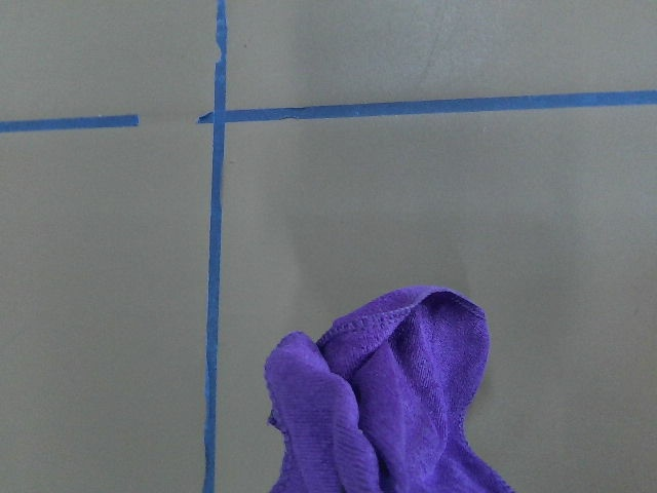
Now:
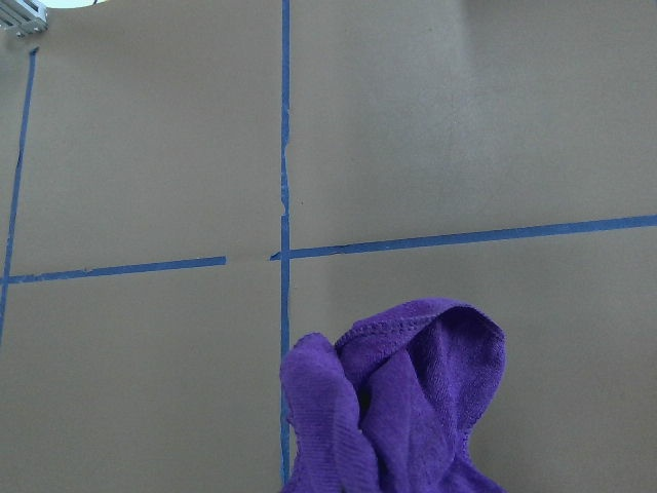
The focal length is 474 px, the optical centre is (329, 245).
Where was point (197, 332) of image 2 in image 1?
[98, 215]
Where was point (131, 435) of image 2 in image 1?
[13, 343]
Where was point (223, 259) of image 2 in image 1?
[134, 118]
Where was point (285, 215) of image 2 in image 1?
[221, 62]
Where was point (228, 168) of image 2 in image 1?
out of view
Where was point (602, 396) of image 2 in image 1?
[610, 312]
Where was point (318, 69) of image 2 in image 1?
out of view
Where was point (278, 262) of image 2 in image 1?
[209, 126]
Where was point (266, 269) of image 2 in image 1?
[192, 135]
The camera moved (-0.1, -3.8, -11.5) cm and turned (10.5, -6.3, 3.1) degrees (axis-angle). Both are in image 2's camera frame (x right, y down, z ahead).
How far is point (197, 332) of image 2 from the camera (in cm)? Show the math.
Match in image 1: (98, 215)
Lens distortion: small
With the camera's turn undone = (98, 215) rotated by (-10.5, 6.3, -3.1) degrees = (159, 312)
Shift in x = 159 - 197 = -38 px
Pixels from centre = 159 - 329 = -170 px
Depth = (focal length * move right - pixels from centre * move ahead) / shift = (474 * (-0.1) - (-170) * (-11.5)) / (-38) = (-47.4 - 1955) / (-38) = -2002.4 / (-38) = 52.7 cm
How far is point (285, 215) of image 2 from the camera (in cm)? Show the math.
Match in image 1: (221, 62)
Lens distortion: small
With the camera's turn undone = (221, 62) rotated by (-10.5, 6.3, -3.1) degrees = (272, 163)
Shift in y = 163 - 215 = -52 px
Pixels from centre = 163 - 245 = -82 px
Depth = (focal length * move down - pixels from centre * move ahead) / shift = (474 * (-3.8) - (-82) * (-11.5)) / (-52) = (-1801.2 - 943) / (-52) = -2744.2 / (-52) = 52.8 cm
